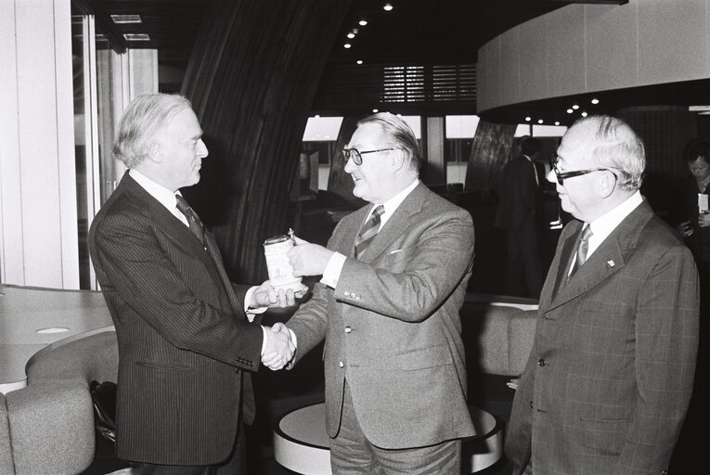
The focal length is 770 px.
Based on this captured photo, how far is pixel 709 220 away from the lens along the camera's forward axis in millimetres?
5379

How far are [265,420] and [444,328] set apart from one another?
219 cm

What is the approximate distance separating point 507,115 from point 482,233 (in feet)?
8.50

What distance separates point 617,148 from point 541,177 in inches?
287

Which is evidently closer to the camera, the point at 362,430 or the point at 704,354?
the point at 362,430

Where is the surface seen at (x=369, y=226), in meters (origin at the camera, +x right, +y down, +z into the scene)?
(0.04, -0.03, 2.32)

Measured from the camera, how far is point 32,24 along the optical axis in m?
6.80

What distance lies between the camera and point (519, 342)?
4.12m

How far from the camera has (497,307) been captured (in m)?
4.33

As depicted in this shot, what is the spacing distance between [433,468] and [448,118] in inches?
834

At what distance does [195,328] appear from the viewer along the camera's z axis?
6.71 feet

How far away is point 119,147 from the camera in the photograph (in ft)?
7.06

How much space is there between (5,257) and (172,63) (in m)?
8.94

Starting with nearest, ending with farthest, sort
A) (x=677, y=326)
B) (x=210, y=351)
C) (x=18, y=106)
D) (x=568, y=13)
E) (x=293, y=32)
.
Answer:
(x=677, y=326)
(x=210, y=351)
(x=293, y=32)
(x=18, y=106)
(x=568, y=13)

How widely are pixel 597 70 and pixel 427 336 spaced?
28.1ft

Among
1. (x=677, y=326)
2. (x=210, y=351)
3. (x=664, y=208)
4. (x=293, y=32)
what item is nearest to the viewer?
(x=677, y=326)

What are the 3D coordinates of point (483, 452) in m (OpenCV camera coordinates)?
(0.54, 0.91, 3.26)

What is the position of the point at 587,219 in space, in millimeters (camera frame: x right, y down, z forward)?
(601, -47, 1999)

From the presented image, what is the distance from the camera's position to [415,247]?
2.19m

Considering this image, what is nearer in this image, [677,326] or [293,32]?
[677,326]

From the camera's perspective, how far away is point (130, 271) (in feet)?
6.63

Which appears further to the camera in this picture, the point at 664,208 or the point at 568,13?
the point at 664,208

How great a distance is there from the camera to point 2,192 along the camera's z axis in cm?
688
